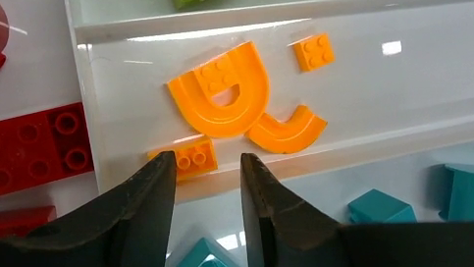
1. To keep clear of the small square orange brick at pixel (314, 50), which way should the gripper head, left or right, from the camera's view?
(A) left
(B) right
A
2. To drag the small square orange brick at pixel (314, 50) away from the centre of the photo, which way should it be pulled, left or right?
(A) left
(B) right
B
